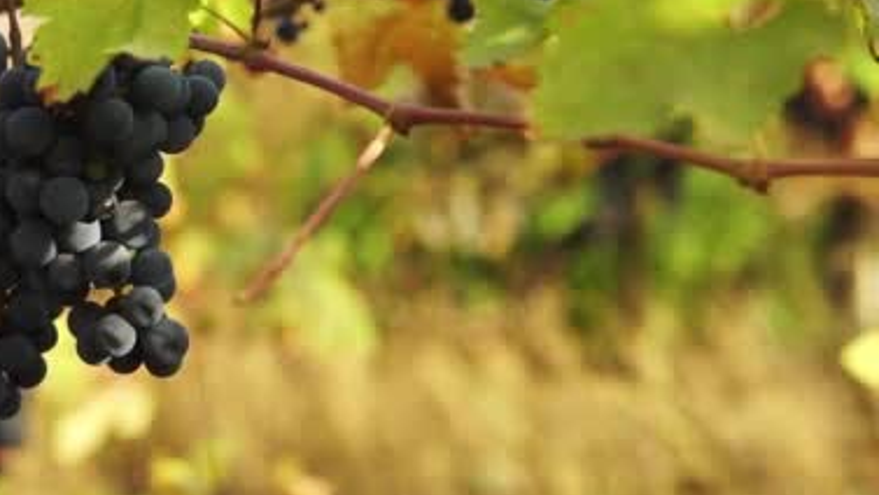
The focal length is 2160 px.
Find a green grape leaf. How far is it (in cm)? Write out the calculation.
Pixel: (677, 38)
Opposite edges: (539, 73), (821, 3)
Apparent span = √((821 - 539)² + (73 - 3)²) = 291 px
True span ≈ 7.6 cm
Distance from the camera = focal length · true span / apparent span = 2160 · 7.6 / 291 = 56.4 cm
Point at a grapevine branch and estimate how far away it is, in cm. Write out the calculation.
Pixel: (318, 218)
Opposite edges: (245, 300), (390, 127)
Apparent span = √((390 - 245)² + (300 - 127)²) = 226 px
True span ≈ 7.8 cm
Distance from the camera = focal length · true span / apparent span = 2160 · 7.8 / 226 = 74.5 cm
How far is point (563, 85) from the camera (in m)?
0.565
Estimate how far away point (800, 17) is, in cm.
56.2
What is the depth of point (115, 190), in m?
0.661
